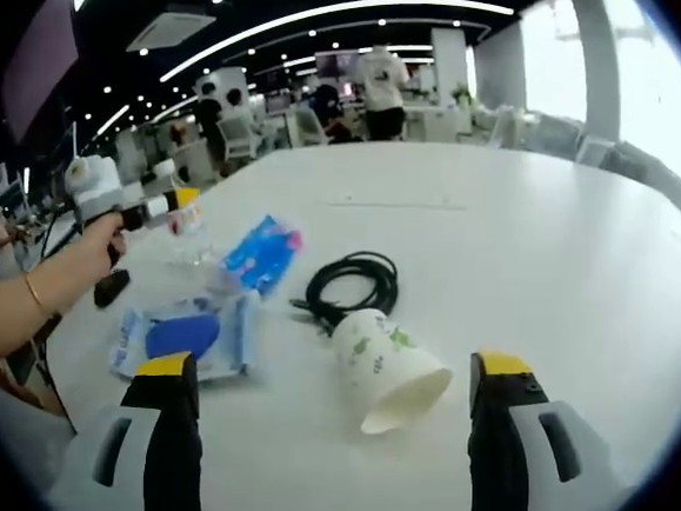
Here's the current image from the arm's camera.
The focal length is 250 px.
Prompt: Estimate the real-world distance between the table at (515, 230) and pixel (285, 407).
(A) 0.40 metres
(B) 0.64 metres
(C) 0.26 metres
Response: (A) 0.40 metres

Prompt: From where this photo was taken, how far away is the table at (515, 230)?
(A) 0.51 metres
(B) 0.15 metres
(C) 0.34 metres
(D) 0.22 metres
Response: (C) 0.34 metres

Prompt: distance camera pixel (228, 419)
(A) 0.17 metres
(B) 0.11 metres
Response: (A) 0.17 metres

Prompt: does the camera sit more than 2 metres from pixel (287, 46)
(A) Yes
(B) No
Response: (A) Yes

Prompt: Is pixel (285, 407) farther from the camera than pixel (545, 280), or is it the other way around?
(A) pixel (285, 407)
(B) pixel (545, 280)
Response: (B) pixel (545, 280)

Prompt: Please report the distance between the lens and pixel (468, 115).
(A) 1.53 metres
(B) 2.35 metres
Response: (B) 2.35 metres

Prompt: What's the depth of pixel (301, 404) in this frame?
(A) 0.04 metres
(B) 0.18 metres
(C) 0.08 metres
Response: (B) 0.18 metres

